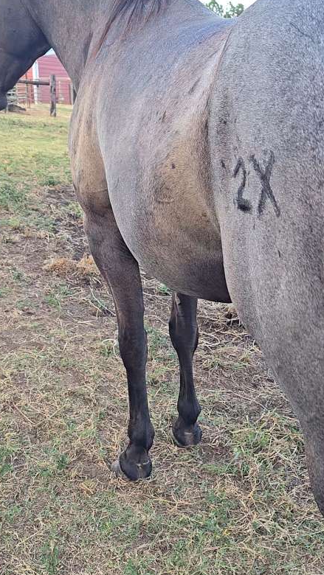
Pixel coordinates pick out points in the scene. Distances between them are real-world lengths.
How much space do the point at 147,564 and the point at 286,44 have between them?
1.96m

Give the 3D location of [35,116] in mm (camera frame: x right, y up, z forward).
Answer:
(-5032, 6772, 19880)

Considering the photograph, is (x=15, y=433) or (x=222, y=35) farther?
(x=15, y=433)

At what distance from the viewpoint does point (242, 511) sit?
2.37m

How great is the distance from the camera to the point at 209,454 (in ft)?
9.04

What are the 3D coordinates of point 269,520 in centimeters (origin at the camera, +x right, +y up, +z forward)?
(48, -105, 232)

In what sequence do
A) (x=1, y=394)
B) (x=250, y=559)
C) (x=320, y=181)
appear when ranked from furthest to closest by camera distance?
(x=1, y=394) → (x=250, y=559) → (x=320, y=181)

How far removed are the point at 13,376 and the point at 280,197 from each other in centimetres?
269

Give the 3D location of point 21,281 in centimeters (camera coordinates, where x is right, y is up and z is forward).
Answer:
(-130, 6, 463)

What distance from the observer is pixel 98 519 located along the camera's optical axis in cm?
230

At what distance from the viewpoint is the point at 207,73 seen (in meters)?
1.34

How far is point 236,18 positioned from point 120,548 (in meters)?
2.05

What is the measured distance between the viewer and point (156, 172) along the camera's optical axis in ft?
4.75

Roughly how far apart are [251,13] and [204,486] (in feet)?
6.86

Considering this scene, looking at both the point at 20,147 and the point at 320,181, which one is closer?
the point at 320,181

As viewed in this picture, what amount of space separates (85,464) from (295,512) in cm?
106

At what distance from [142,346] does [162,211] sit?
3.95ft

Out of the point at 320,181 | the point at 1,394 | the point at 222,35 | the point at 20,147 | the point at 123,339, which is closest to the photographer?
the point at 320,181

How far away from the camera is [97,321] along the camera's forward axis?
406cm

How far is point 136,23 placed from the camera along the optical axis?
218cm

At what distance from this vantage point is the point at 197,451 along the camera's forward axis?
9.12 feet

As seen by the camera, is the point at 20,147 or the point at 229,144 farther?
the point at 20,147

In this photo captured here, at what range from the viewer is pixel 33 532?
7.29 ft
